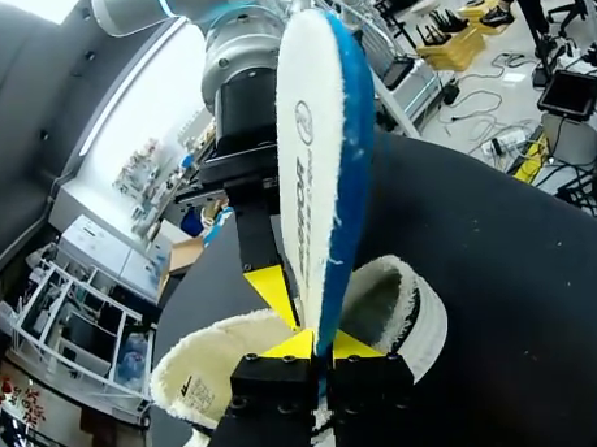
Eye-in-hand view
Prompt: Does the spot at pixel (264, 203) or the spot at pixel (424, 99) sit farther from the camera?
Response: spot at pixel (424, 99)

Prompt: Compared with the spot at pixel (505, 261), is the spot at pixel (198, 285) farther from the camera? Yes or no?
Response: Yes

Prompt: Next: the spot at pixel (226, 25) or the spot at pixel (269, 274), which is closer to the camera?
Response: spot at pixel (269, 274)

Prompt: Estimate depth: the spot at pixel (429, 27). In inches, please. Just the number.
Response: 62.2

